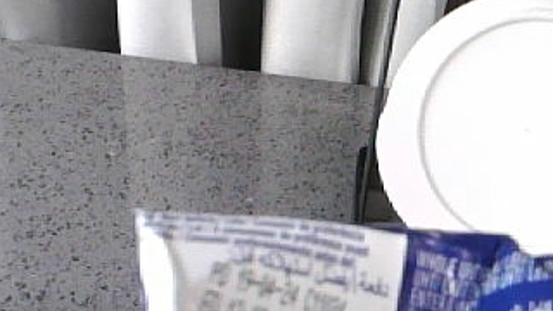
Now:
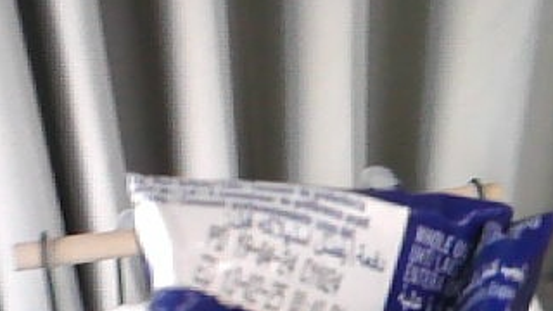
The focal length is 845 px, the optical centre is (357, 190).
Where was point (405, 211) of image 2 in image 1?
moved
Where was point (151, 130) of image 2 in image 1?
out of view
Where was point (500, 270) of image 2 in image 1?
moved
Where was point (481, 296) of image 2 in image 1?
moved
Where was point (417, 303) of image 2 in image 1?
moved
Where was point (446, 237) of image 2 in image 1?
moved
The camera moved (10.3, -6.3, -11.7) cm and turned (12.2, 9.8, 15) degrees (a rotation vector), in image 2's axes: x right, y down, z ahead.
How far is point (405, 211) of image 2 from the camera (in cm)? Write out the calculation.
Same point in image 1: it moved, so can't triangulate
Depth by eye: about 10.0 cm
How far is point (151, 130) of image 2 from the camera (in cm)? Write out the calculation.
Same point in image 1: out of view, so can't triangulate
Depth by eye: about 55.5 cm
